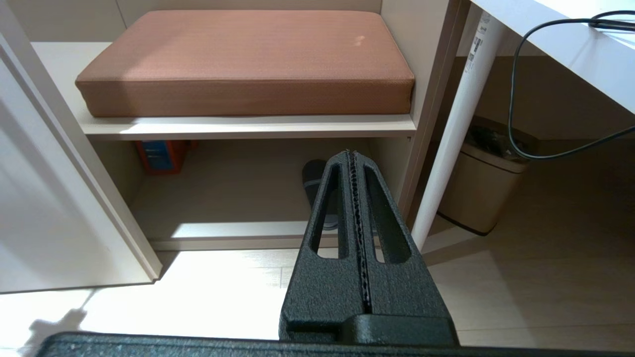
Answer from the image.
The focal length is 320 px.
**Question:** How far is it from the surface at x=558, y=49 over to the surface at x=399, y=156? A rough figure will do. Use a full sentence.
**Answer:** The straight-line distance between the surface at x=558, y=49 and the surface at x=399, y=156 is 20 inches.

**Question:** Given the surface at x=461, y=68 and the surface at x=195, y=168, return the one farther from the camera. Use a full sentence.
**Answer:** Comparing how far the surface at x=461, y=68 and the surface at x=195, y=168 are from the camera, the farther is the surface at x=195, y=168.

**Question:** Tell which is farther away: the surface at x=438, y=100 or the surface at x=399, y=156. Use a full sentence.
**Answer:** Of the surface at x=438, y=100 and the surface at x=399, y=156, the camera is farther from the surface at x=399, y=156.

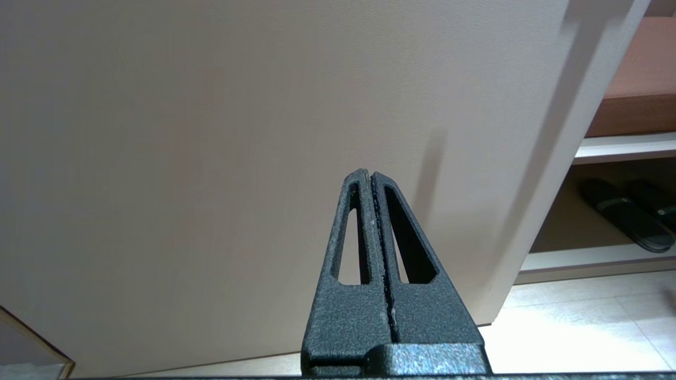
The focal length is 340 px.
**Question:** How far is it from the surface at x=653, y=187 over to the surface at x=48, y=138? A rough figure will do. Use a full sentence.
**Answer:** The straight-line distance between the surface at x=653, y=187 and the surface at x=48, y=138 is 56 inches.

**Question:** Given the surface at x=203, y=263 and the surface at x=542, y=134, return the one farther from the camera. Use a full sentence.
**Answer:** Comparing how far the surface at x=203, y=263 and the surface at x=542, y=134 are from the camera, the farther is the surface at x=203, y=263.

**Question:** Tell which is farther away: the surface at x=653, y=187 or the surface at x=437, y=89. Use a full sentence.
**Answer:** Of the surface at x=653, y=187 and the surface at x=437, y=89, the camera is farther from the surface at x=653, y=187.

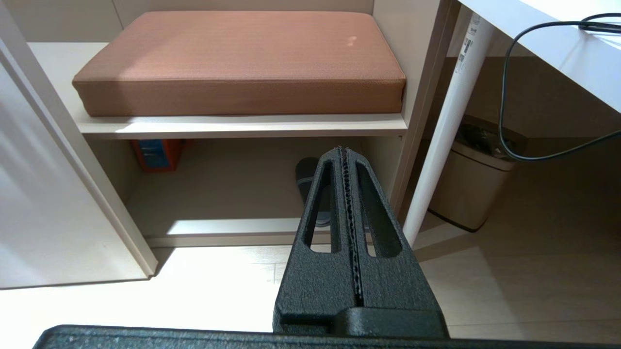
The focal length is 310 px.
**Question:** How far is it from the surface at x=56, y=163 over to the surface at x=565, y=57? A rough figure will do. Use a full sentence.
**Answer:** The straight-line distance between the surface at x=56, y=163 and the surface at x=565, y=57 is 30 inches.

**Question:** Given the surface at x=551, y=83 and the surface at x=190, y=118, return the one farther from the camera. Use a full sentence.
**Answer:** Comparing how far the surface at x=551, y=83 and the surface at x=190, y=118 are from the camera, the farther is the surface at x=551, y=83.

**Question:** Tell which is farther away: the surface at x=498, y=162 or the surface at x=565, y=57. Use a full sentence.
**Answer:** Of the surface at x=498, y=162 and the surface at x=565, y=57, the camera is farther from the surface at x=498, y=162.

